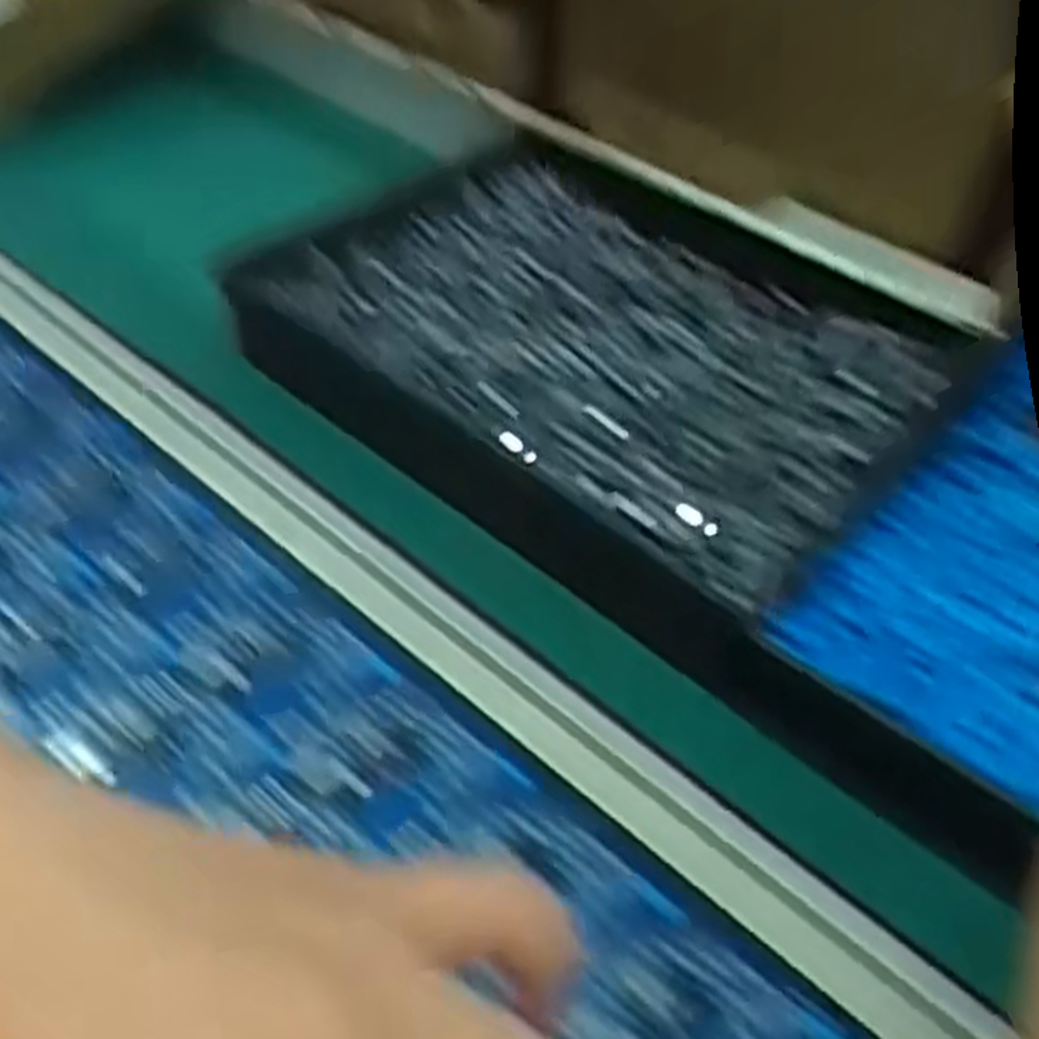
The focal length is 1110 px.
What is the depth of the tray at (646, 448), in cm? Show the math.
Opposite edges: (247, 255), (756, 616)
Real size ≈ 21.2 cm
Size in the image = sqrt((756 - 247)^2 + (616 - 255)^2) = 624 px
Depth = focal length * real size / size in the image = 1110 * 21.2 / 624 = 37.7 cm
